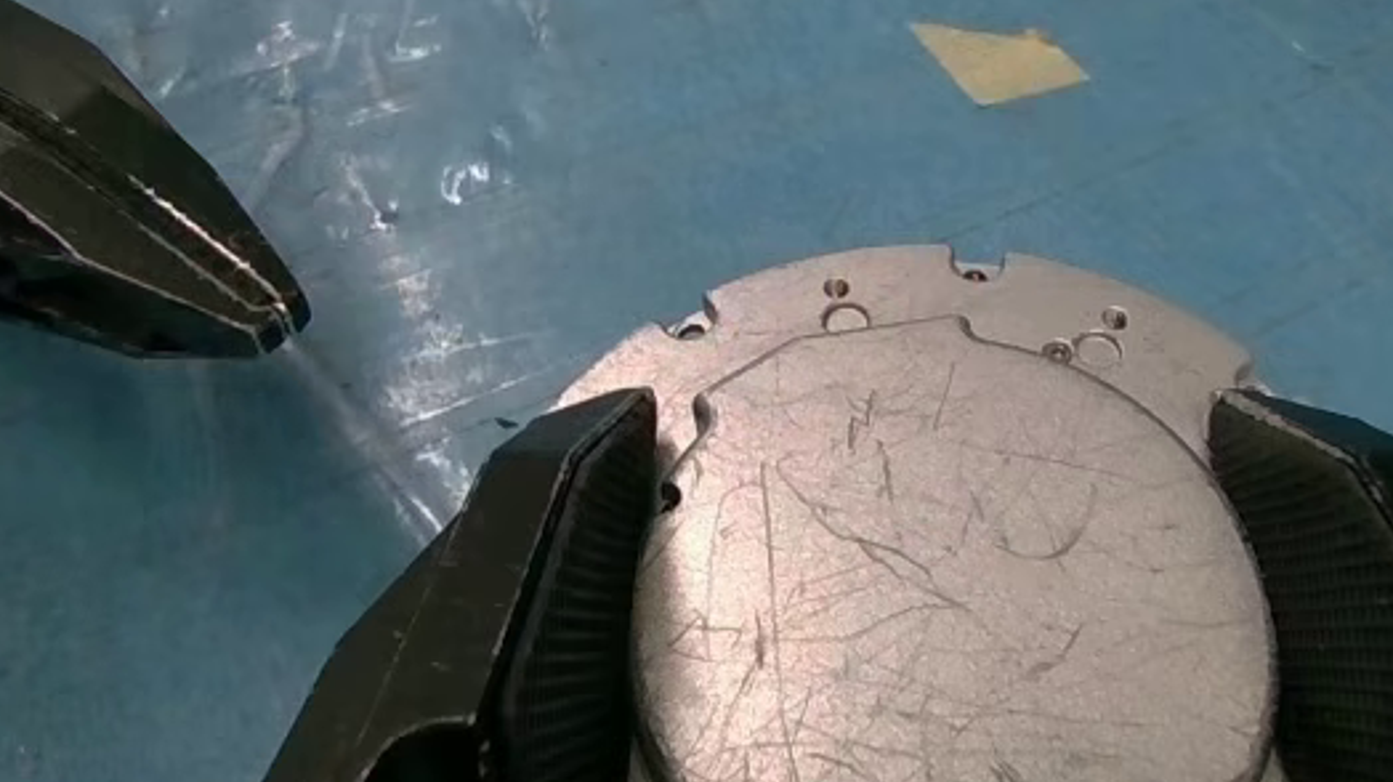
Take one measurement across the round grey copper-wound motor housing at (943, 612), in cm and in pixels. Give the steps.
Actual span ≈ 5.1 cm
Opposite edges: (636, 640), (1259, 584)
Span in the image = √((1259 - 636)² + (640 - 584)²) = 626 px
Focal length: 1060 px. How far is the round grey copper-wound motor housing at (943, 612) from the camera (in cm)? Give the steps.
Distance = focal length · actual span / span in the image = 1060 · 5.1 / 626 = 8.6 cm
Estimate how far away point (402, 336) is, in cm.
16.7
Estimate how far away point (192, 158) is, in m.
0.116
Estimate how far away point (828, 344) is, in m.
0.106
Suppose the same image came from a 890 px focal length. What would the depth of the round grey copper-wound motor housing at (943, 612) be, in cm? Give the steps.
Distance = focal length · actual span / span in the image = 890 · 5.1 / 626 = 7.3 cm
